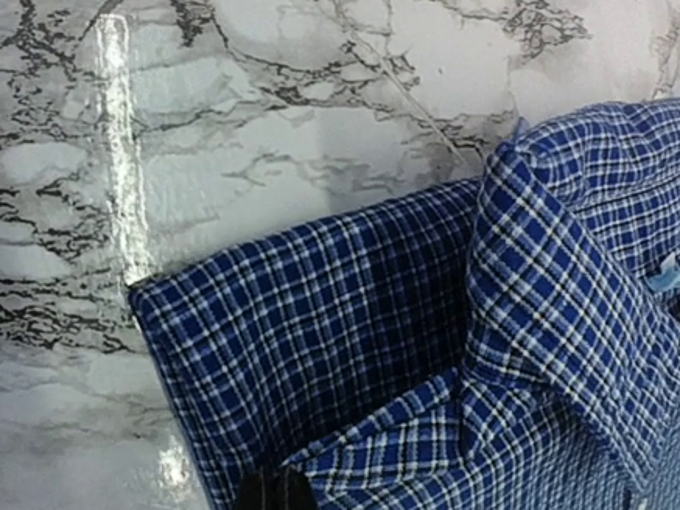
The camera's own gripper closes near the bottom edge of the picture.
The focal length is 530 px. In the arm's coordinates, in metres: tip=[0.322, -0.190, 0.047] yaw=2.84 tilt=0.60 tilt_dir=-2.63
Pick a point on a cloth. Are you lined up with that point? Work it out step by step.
Cloth: at (501, 414)
Where the gripper would land if lowered vertically: (220, 438)
Offset right in the image ≈ 0.069 m
Offset up in the image ≈ 0.001 m
Image right, in the arm's axes = (cos(yaw), sin(yaw)) = (cos(2.84), sin(2.84)) = (-0.955, 0.297)
Image up, in the arm's axes = (-sin(yaw), cos(yaw)) = (-0.297, -0.955)
Move = offset right · image right + offset up · image up = 0.069 · (-0.955, 0.297) + 0.001 · (-0.297, -0.955) = (-0.066, 0.020) m
New position = tip + move = (0.322, -0.190) + (-0.066, 0.020) = (0.256, -0.170) m
Distance to move = √((-0.066)² + 0.020²) = 0.069 m
Lined up (within 0.02 m)? 0.069 ≥ 0.02, so no
